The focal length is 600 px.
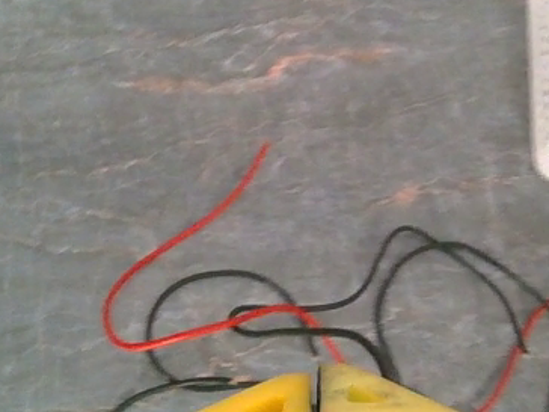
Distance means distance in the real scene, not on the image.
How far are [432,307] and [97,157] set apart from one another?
0.210 meters

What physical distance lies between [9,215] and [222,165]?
114 mm

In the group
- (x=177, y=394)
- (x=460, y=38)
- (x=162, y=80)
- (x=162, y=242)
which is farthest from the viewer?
(x=460, y=38)

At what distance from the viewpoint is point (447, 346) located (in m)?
0.345

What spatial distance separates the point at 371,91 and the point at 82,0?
0.617 feet

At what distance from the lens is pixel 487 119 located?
0.400 m

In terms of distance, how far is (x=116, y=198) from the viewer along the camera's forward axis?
1.080 feet

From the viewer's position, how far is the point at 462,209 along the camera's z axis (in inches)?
14.75

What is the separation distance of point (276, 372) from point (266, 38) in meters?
0.205

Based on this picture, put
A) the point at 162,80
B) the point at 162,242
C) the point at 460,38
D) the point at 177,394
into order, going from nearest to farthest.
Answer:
the point at 177,394, the point at 162,242, the point at 162,80, the point at 460,38

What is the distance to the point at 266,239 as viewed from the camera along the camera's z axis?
34.1cm

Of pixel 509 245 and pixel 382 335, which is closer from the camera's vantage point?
pixel 382 335

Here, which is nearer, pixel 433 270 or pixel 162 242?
pixel 162 242

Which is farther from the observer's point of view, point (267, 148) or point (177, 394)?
point (267, 148)

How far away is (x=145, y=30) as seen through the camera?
1.191 feet

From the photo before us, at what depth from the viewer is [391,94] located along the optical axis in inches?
15.32

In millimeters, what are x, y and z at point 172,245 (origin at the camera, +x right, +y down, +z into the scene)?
(-54, 21, 328)

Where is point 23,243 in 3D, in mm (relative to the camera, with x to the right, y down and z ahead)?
(-127, 19, 312)

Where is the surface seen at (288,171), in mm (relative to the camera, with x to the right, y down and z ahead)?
(9, -21, 356)

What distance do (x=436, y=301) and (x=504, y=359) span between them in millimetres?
54

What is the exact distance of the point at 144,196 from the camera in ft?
1.092

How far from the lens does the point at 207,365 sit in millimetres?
313

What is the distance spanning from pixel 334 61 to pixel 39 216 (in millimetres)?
202
